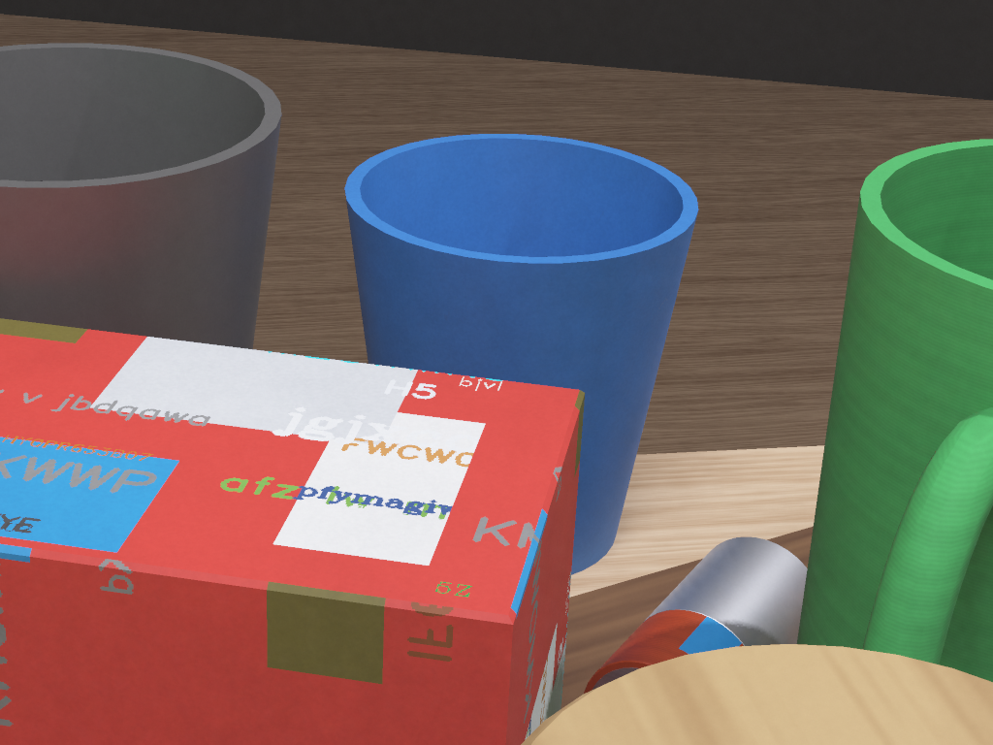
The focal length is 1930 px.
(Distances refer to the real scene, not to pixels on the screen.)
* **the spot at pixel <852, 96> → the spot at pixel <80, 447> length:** 3.0 meters
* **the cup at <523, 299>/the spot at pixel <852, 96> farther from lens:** the spot at pixel <852, 96>
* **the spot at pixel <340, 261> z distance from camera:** 2.5 meters
